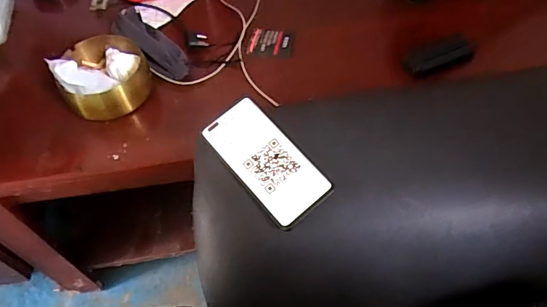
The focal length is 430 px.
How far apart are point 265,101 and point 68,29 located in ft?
1.567

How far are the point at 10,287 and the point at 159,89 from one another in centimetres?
66.8

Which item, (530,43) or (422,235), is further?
(530,43)

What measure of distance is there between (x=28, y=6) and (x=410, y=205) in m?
0.824

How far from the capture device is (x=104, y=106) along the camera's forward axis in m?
0.666

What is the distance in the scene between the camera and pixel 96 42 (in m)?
0.714

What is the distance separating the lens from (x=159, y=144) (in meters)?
0.648

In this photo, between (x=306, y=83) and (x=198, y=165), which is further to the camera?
(x=306, y=83)

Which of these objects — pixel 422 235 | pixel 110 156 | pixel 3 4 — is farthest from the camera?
pixel 3 4

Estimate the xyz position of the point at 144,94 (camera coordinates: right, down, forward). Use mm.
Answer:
(-205, -94, 688)

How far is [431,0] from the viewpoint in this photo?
81.8 centimetres

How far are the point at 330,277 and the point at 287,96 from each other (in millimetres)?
304

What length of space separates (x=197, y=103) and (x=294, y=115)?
202 mm

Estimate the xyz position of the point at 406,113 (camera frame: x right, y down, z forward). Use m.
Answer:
(0.157, -0.048, 0.512)

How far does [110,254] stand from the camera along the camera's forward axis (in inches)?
37.20

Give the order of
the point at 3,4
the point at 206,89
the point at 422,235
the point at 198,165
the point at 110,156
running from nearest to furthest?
1. the point at 422,235
2. the point at 198,165
3. the point at 110,156
4. the point at 206,89
5. the point at 3,4

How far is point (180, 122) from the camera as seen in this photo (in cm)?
66.7

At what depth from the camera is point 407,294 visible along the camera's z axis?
18.47 inches

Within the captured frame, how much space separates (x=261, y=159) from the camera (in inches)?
20.02

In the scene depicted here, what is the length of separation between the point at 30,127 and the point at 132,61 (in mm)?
189

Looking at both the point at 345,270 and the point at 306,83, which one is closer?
the point at 345,270

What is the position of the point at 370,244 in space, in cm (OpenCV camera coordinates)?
(11.1, 10.4, 49.5)

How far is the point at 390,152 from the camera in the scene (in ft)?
1.663
